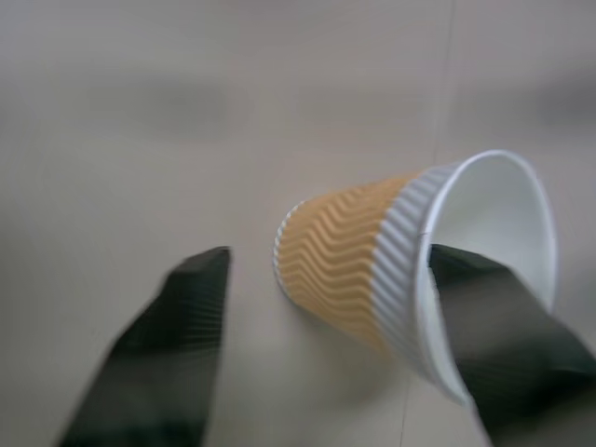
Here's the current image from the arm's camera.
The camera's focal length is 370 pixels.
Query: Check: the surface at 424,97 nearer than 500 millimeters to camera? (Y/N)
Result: Y
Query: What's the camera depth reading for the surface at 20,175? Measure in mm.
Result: 121 millimeters
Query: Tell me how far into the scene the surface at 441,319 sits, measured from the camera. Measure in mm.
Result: 83 millimeters
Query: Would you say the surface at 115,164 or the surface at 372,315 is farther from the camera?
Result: the surface at 115,164
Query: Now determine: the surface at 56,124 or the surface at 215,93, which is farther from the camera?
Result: the surface at 215,93
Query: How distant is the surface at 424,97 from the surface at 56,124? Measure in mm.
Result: 198 millimeters
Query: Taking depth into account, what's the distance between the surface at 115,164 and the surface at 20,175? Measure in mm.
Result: 30 millimeters
